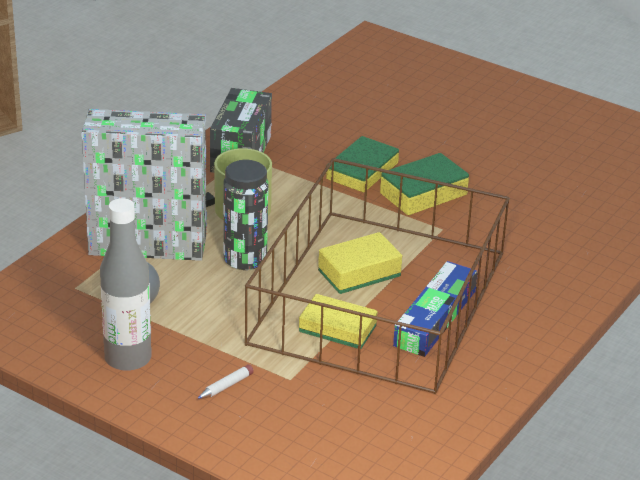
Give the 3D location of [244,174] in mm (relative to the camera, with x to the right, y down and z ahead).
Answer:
(-101, -87, 2211)

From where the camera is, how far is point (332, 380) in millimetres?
2099

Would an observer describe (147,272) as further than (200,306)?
No

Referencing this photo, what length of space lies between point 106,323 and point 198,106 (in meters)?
2.49

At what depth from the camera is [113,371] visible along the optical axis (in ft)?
6.89

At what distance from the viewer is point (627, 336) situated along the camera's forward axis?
373.8 cm

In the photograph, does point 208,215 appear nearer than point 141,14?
Yes

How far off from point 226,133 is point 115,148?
0.28 meters

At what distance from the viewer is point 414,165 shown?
2.46 meters

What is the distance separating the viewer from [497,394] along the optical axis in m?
2.09

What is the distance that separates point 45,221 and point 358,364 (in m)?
2.08

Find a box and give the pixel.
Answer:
(434, 308)

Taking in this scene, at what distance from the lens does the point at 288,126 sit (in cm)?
260.6

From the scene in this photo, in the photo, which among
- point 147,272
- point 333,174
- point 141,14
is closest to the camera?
point 147,272

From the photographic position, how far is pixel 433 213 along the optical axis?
2.34 meters

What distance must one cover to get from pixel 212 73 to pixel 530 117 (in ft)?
6.98

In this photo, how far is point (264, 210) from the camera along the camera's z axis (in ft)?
7.35

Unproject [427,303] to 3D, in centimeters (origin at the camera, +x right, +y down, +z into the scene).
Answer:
(14.1, 8.3, 217.7)
